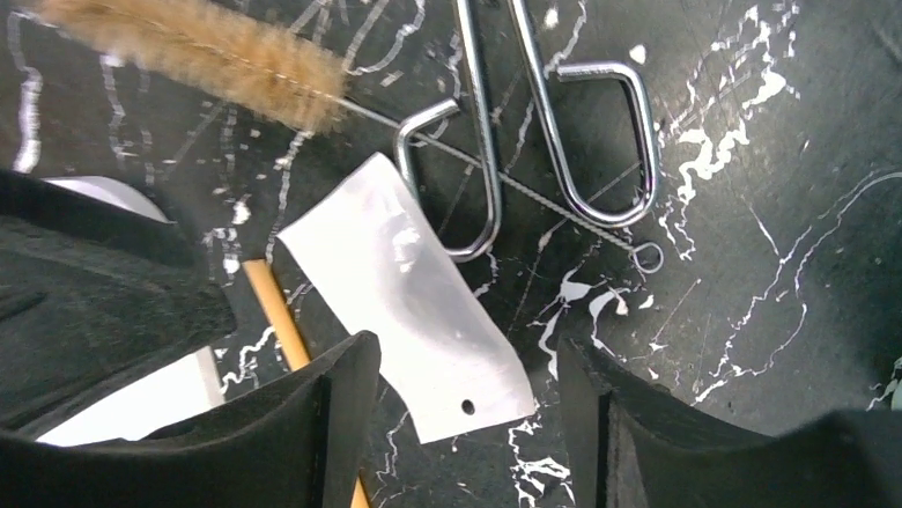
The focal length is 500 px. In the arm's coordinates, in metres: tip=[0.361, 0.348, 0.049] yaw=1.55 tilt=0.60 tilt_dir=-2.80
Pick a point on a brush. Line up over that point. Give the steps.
Brush: at (222, 52)
Spot straight below the gripper: (481, 316)
Offset right in the image: about -0.074 m
Offset up in the image: about 0.082 m
Image right, in the arm's axes = (cos(yaw), sin(yaw)) = (cos(1.55), sin(1.55)) = (0.021, 1.000)
Image up, in the arm's axes = (-sin(yaw), cos(yaw)) = (-1.000, 0.021)
Move = offset right * image right + offset up * image up = -0.074 * (0.021, 1.000) + 0.082 * (-1.000, 0.021) = (-0.084, -0.072) m
New position = tip + move = (0.361, 0.348) + (-0.084, -0.072) = (0.277, 0.276) m
Distance to move = sqrt((-0.084)^2 + (-0.072)^2) = 0.111 m
Lined up before the move (within 0.02 m)? 0.111 >= 0.02, so no
